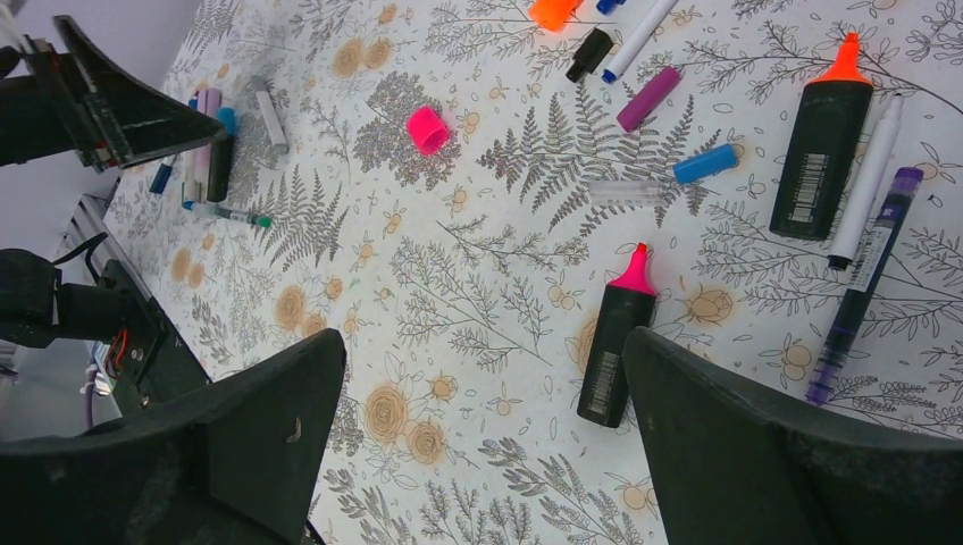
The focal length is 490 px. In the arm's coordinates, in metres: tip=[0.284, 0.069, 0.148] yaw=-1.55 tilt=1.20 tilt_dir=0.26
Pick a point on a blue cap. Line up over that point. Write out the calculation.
Blue cap: at (703, 165)
Where the gripper would land: (626, 367)
Error right in the image ≈ 0.052 m
Error up in the image ≈ 0.103 m
Image right, in the arm's axes = (cos(yaw), sin(yaw)) = (cos(-1.55), sin(-1.55)) = (0.021, -1.000)
Image up, in the arm's axes = (-sin(yaw), cos(yaw)) = (1.000, 0.021)
Move = error right * image right + error up * image up = 0.052 * (0.021, -1.000) + 0.103 * (1.000, 0.021) = (0.104, -0.050) m
Target = tip + move = (0.284, 0.069) + (0.104, -0.050) = (0.388, 0.019) m
Distance to move = sqrt(0.104^2 + (-0.050)^2) = 0.115 m
Already lined up (within 0.02 m)? 0.115 >= 0.02, so no
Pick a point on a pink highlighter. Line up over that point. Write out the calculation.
Pink highlighter: at (627, 311)
Where the gripper would land: (626, 367)
Error right in the image ≈ 0.008 m
Error up in the image ≈ 0.028 m
Image right, in the arm's axes = (cos(yaw), sin(yaw)) = (cos(-1.55), sin(-1.55)) = (0.021, -1.000)
Image up, in the arm's axes = (-sin(yaw), cos(yaw)) = (1.000, 0.021)
Move = error right * image right + error up * image up = 0.008 * (0.021, -1.000) + 0.028 * (1.000, 0.021) = (0.028, -0.007) m
Target = tip + move = (0.284, 0.069) + (0.028, -0.007) = (0.312, 0.062) m
Distance to move = sqrt(0.028^2 + (-0.007)^2) = 0.029 m
Already lined up (within 0.02 m)? 0.029 >= 0.02, so no
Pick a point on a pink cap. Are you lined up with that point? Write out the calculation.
Pink cap: at (426, 125)
Where the gripper would land: (626, 367)
Error right in the image ≈ -0.131 m
Error up in the image ≈ 0.184 m
Image right, in the arm's axes = (cos(yaw), sin(yaw)) = (cos(-1.55), sin(-1.55)) = (0.021, -1.000)
Image up, in the arm's axes = (-sin(yaw), cos(yaw)) = (1.000, 0.021)
Move = error right * image right + error up * image up = -0.131 * (0.021, -1.000) + 0.184 * (1.000, 0.021) = (0.181, 0.135) m
Target = tip + move = (0.284, 0.069) + (0.181, 0.135) = (0.465, 0.204) m
Distance to move = sqrt(0.181^2 + 0.135^2) = 0.226 m
Lined up (within 0.02 m)? 0.226 >= 0.02, so no
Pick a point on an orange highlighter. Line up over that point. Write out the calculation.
Orange highlighter: at (837, 93)
Where the gripper would land: (626, 367)
Error right in the image ≈ 0.113 m
Error up in the image ≈ 0.119 m
Image right, in the arm's axes = (cos(yaw), sin(yaw)) = (cos(-1.55), sin(-1.55)) = (0.021, -1.000)
Image up, in the arm's axes = (-sin(yaw), cos(yaw)) = (1.000, 0.021)
Move = error right * image right + error up * image up = 0.113 * (0.021, -1.000) + 0.119 * (1.000, 0.021) = (0.121, -0.111) m
Target = tip + move = (0.284, 0.069) + (0.121, -0.111) = (0.405, -0.042) m
Distance to move = sqrt(0.121^2 + (-0.111)^2) = 0.164 m
Already lined up (within 0.02 m)? 0.164 >= 0.02, so no
